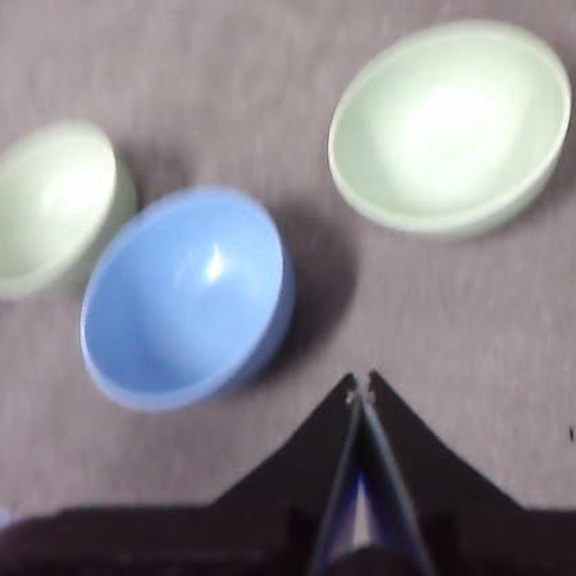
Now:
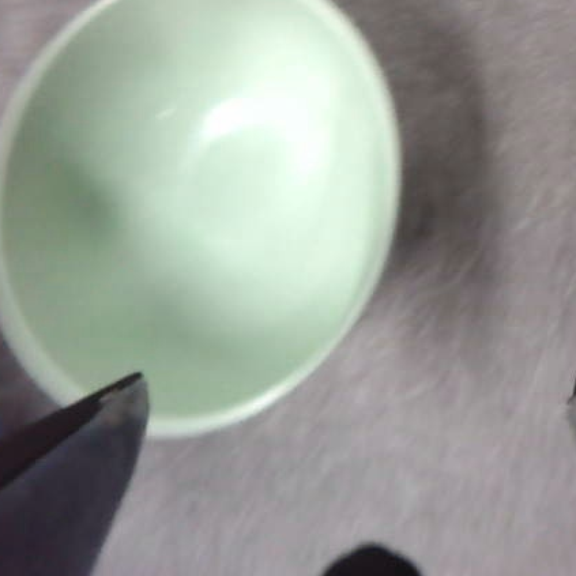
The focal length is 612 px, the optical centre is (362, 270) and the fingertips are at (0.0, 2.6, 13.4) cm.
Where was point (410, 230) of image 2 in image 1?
[560, 181]
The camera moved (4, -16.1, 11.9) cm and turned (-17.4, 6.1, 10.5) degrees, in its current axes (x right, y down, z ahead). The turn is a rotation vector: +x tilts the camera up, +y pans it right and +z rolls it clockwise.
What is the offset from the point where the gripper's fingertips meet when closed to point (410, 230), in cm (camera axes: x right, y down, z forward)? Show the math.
Match in image 1: (560, 181)
Lens distortion: small
Corrected for the turn = (560, 181) rotated by (17.4, -6.1, -10.5) degrees = (468, -51)
Parallax in y = -51 - 230 = -281 px
Pixels from centre = -51 - 270 = -321 px
Depth = (focal length · move down - pixels from centre · move ahead) / parallax = (612 · (-16.1) - (-321) · 11.9) / (-281) = (-9853.2 - (-3819.9)) / (-281) = -6033.3 / (-281) = 21.5 cm
Right of the camera = (x - centre x) · depth / focal length = (410 - 362) · 21.5 / 612 = 1.7 cm
Down from the camera = (y - centre y) · depth / focal length = (230 - 270) · 21.5 / 612 = -1.4 cm
Offset = (right, down, depth) - fingertips = (1.7, -1.4, 21.5) - (0.0, 2.6, 13.4) = (1.7, -4.0, 8.1) cm
Between the fingers? no
